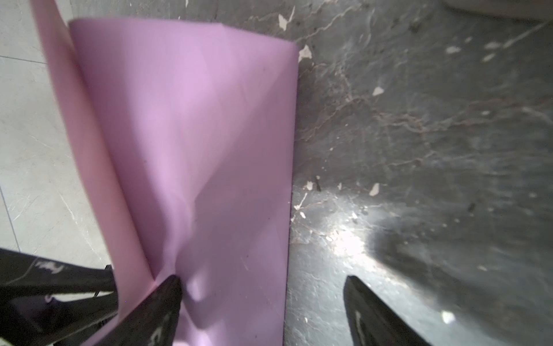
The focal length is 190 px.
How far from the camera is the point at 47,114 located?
19.33 inches

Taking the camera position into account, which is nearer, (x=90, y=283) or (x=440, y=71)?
(x=440, y=71)

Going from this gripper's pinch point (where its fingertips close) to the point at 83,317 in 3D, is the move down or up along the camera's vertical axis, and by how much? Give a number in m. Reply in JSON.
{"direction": "down", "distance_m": 0.029}

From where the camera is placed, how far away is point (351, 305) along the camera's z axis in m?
0.087

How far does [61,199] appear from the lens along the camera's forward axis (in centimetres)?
53.6

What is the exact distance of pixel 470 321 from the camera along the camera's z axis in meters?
0.084

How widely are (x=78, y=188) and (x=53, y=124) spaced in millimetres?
171

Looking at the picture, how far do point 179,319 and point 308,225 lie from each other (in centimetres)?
8.7

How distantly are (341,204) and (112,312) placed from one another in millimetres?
149

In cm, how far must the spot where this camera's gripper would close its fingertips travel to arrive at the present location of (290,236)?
5.0

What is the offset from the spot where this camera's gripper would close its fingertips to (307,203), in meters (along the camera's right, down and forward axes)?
(0.029, -0.031, 0.033)

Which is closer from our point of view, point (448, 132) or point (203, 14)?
point (448, 132)

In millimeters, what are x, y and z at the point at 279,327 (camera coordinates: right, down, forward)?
(11, 114, 152)

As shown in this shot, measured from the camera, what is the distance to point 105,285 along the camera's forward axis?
0.105 metres

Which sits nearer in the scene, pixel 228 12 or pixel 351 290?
pixel 351 290

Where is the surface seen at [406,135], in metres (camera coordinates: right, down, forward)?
(0.065, -0.016, 0.088)

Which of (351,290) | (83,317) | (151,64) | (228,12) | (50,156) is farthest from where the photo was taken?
(50,156)

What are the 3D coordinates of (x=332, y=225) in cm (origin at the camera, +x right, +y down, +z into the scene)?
(4.1, 3.0, 11.8)

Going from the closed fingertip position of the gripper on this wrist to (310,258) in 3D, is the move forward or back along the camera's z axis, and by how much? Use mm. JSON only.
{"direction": "forward", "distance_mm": 39}

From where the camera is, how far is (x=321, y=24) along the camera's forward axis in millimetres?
103

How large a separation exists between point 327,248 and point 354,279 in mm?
36

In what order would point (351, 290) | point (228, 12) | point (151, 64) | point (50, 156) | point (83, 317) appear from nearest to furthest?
point (151, 64)
point (351, 290)
point (83, 317)
point (228, 12)
point (50, 156)

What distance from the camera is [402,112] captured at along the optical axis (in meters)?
0.087

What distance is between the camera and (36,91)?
47.2 centimetres

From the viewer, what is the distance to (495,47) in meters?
0.068

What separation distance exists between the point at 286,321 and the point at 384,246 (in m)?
0.105
